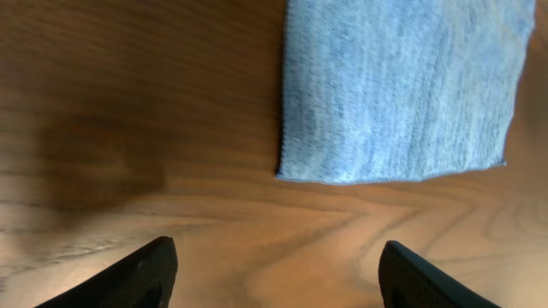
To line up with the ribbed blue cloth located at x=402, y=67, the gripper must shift right.
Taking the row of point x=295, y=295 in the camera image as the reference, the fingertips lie above it.
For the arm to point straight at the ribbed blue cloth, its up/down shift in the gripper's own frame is 4.3 cm up.
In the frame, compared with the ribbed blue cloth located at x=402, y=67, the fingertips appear lower.
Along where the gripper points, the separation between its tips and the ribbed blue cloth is 12.0 cm.
